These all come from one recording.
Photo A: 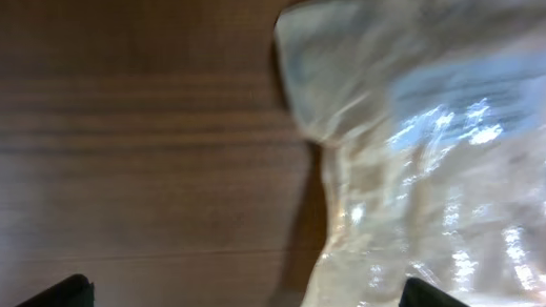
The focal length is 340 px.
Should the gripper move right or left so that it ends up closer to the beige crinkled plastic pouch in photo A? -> right
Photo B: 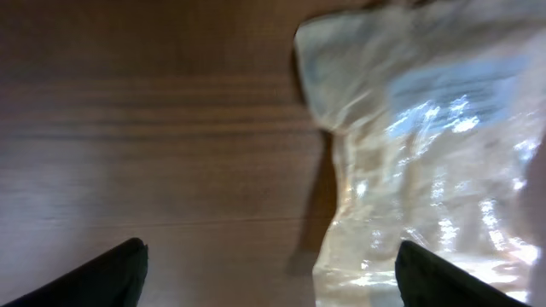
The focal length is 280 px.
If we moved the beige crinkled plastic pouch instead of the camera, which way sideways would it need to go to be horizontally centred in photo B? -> left
